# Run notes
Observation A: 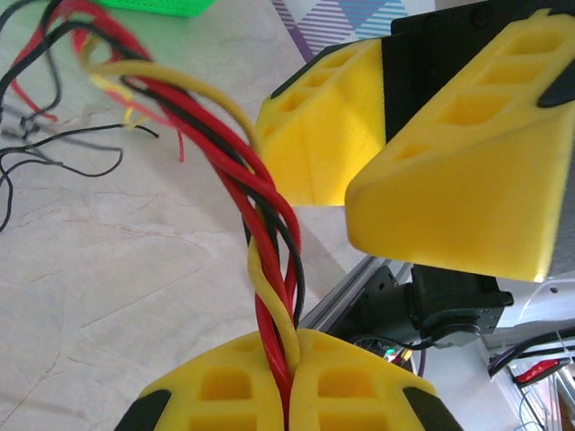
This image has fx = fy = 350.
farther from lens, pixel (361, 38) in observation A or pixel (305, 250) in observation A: pixel (361, 38) in observation A
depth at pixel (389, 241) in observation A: 66 millimeters
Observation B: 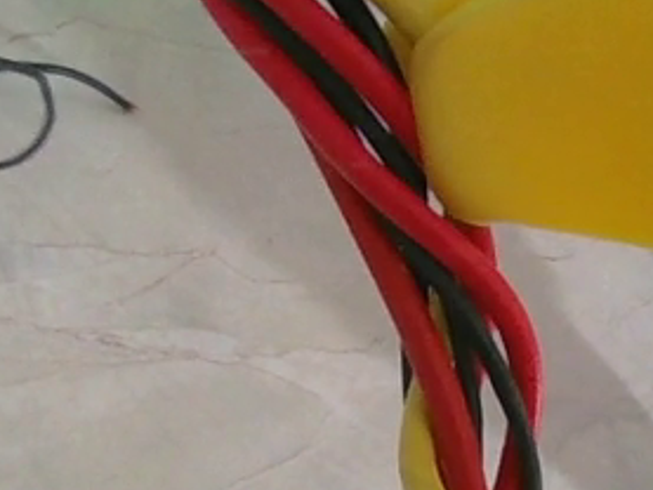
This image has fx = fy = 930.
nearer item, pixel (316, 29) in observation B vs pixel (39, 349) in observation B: pixel (316, 29) in observation B
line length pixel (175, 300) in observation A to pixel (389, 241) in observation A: 229 millimeters
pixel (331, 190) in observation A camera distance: 115 millimeters
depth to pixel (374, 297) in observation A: 405 millimeters
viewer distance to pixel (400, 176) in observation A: 61 millimeters
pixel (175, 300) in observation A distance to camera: 264 millimeters
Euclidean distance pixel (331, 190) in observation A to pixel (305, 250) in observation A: 288 millimeters
